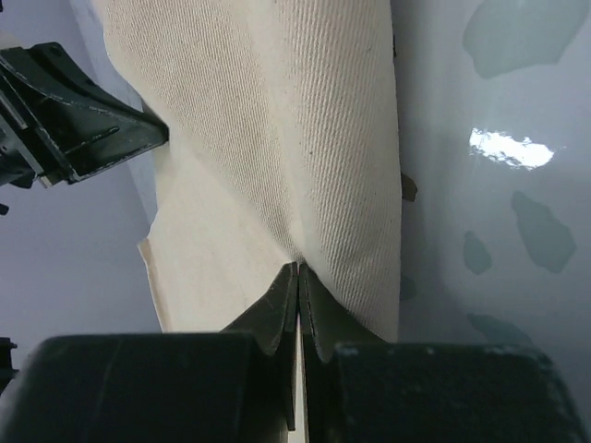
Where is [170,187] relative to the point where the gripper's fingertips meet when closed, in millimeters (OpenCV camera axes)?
(-94, -46, 112)

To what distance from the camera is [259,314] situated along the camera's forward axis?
3.55 inches

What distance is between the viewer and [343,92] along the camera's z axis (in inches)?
3.13

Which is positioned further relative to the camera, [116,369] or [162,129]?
[162,129]

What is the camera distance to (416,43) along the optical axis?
7.0 cm

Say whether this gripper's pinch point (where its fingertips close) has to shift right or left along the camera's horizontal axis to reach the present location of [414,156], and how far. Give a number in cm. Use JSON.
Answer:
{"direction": "right", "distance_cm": 2.6}

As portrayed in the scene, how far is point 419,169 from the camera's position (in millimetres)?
80

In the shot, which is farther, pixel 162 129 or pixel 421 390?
pixel 162 129

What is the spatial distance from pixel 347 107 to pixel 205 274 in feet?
0.613

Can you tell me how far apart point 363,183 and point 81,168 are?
27.6 centimetres

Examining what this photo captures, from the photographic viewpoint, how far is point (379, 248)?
9.4cm

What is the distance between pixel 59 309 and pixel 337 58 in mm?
969

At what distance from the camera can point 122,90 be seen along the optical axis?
1.443 feet

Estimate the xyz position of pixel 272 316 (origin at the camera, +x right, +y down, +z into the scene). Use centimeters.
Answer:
(-0.7, 2.2, 8.9)

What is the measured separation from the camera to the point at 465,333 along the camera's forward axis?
0.286ft

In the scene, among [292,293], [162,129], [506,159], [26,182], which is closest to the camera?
[506,159]

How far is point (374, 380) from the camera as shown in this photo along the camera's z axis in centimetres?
3.1

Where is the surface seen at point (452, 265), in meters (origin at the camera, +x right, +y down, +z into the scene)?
(0.034, 0.009, 0.082)

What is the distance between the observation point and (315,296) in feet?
0.338

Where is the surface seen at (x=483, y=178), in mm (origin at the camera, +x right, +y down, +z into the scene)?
(34, -9, 68)

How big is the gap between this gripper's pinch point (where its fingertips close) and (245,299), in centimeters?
6.0

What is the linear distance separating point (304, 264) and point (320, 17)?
0.081 metres

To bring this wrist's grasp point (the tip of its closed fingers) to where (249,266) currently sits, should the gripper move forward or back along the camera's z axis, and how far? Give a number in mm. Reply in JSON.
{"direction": "forward", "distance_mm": 33}

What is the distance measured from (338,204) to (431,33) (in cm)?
4.2

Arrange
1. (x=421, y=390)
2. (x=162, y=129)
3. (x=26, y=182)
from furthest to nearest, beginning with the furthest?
(x=26, y=182)
(x=162, y=129)
(x=421, y=390)
